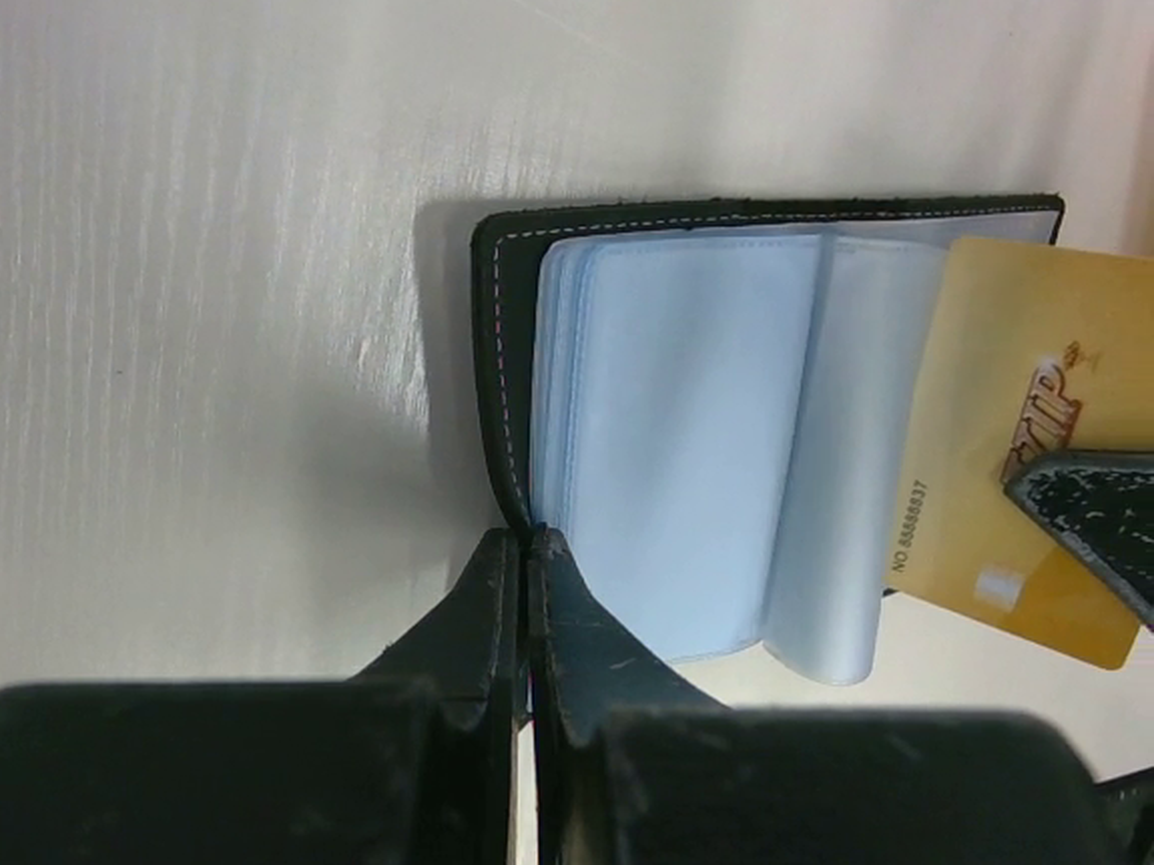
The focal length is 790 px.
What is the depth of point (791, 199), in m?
0.15
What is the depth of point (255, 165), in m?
0.11
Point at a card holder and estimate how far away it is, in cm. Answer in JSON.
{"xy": [843, 308], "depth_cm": 15.6}
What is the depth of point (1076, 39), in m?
0.17
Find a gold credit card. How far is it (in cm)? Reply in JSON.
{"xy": [1040, 342], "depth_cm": 15.4}
